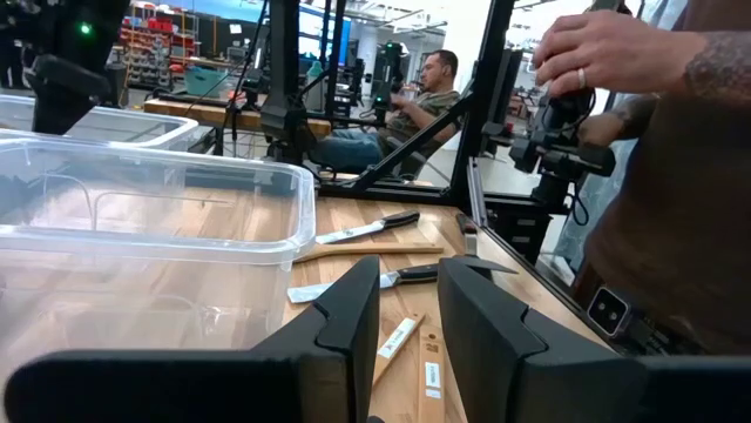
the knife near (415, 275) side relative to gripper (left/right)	right
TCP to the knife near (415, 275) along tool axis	35.9 centimeters
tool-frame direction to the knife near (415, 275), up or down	down
